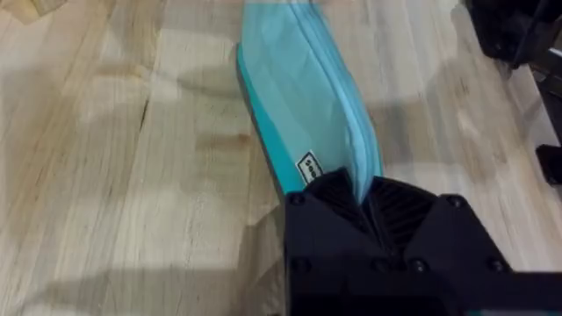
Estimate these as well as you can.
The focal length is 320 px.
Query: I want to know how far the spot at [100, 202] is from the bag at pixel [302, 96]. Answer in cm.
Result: about 16 centimetres
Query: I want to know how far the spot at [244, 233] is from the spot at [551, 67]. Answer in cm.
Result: about 44 centimetres
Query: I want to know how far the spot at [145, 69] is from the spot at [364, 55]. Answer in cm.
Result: about 23 centimetres
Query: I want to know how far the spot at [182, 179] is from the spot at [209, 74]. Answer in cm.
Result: about 11 centimetres
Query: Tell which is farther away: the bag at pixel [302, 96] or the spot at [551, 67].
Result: the spot at [551, 67]
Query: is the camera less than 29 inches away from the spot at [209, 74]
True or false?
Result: true
